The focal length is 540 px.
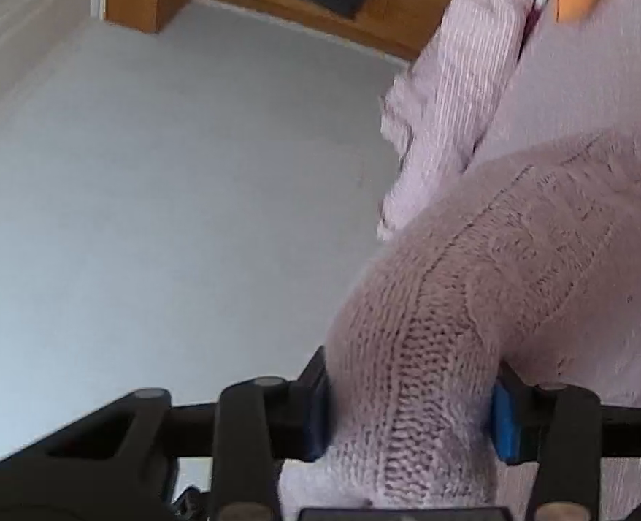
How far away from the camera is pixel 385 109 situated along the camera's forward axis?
1.48 m

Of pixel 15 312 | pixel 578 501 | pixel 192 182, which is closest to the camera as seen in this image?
pixel 578 501

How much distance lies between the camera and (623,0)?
18.92 inches

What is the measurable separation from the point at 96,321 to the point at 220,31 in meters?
2.20

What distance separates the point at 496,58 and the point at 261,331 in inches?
67.24

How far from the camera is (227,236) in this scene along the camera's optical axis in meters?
2.57

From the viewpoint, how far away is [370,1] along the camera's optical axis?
3.27m

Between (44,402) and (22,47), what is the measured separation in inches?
79.04

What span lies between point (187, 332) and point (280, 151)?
1.18 metres

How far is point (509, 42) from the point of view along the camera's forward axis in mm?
846

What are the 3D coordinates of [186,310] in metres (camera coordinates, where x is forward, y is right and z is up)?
(2.307, -0.583, -0.218)

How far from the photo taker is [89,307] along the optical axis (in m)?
2.20

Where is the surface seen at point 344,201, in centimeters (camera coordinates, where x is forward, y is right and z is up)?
(284.1, 12.6, 31.0)

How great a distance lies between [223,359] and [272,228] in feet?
2.38

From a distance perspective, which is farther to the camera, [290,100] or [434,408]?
[290,100]

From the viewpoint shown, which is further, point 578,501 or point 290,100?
point 290,100

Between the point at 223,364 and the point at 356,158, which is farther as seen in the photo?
the point at 356,158

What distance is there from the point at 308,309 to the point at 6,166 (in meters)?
1.73

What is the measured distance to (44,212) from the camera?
238.2 centimetres

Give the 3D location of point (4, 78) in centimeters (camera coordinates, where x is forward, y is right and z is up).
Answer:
(261.8, -185.1, 98.8)

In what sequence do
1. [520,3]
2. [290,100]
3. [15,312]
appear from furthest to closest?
[290,100], [15,312], [520,3]

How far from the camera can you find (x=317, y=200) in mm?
2801

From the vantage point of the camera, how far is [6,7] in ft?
8.12
